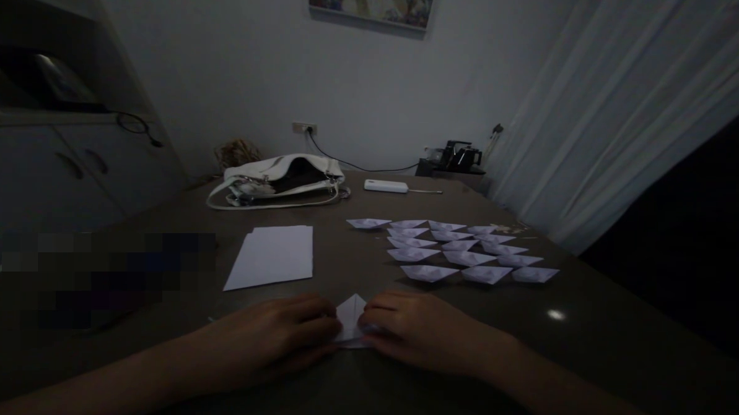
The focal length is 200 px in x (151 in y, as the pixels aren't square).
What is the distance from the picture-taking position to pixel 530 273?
31.2cm

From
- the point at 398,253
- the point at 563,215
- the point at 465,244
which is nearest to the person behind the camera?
the point at 398,253

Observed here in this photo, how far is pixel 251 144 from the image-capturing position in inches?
48.40

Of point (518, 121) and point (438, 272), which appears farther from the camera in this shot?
point (518, 121)

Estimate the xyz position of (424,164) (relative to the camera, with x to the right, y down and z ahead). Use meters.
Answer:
(0.412, -0.428, 1.460)

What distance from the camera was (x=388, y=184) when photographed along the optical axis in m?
0.67

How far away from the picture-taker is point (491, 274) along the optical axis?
0.30m

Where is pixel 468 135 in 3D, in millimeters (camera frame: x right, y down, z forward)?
(722, -700, 1395)

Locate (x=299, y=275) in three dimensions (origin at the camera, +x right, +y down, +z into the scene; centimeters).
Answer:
(-10.0, 12.9, 28.9)

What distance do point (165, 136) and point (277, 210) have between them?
106.0 centimetres

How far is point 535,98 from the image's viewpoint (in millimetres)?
1166

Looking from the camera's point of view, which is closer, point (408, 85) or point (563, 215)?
point (563, 215)

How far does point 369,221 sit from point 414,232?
9.9cm

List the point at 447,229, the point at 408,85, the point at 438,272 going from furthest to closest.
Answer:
the point at 408,85 > the point at 447,229 > the point at 438,272

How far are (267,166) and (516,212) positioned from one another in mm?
1440

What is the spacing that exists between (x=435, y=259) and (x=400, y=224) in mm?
121

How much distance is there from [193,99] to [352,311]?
1.52 meters

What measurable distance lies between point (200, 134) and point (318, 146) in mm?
629

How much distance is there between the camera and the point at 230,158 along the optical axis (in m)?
1.25

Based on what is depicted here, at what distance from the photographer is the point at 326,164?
0.59m

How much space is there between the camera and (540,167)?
3.644 feet

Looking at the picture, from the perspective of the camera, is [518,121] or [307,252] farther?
[518,121]

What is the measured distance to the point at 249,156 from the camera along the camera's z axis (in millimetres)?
1244
